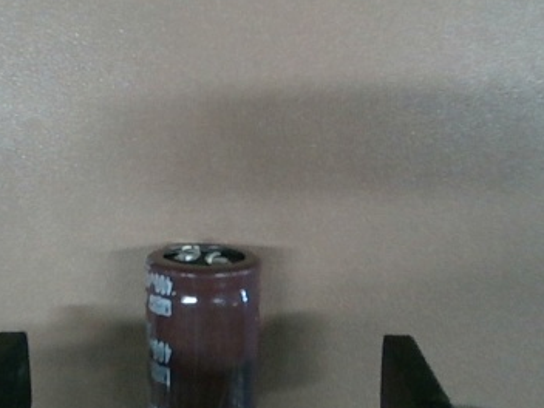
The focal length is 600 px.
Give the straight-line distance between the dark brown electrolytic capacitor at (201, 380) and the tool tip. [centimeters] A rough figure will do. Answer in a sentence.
The dark brown electrolytic capacitor at (201, 380) is located 2 cm from the end effector's fingertips.
